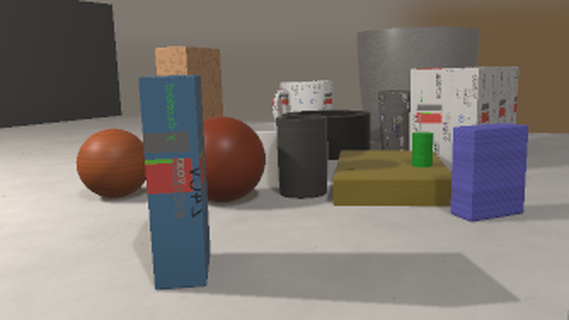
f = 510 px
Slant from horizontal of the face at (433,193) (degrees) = 90
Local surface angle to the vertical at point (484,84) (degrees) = 0
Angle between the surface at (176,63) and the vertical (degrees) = 0
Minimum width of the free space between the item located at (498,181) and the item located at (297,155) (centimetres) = 10.5
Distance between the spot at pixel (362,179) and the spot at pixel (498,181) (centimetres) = 9.5
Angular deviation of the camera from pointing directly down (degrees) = 80
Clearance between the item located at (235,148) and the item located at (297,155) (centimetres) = 1.2
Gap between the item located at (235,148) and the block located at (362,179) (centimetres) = 5.4
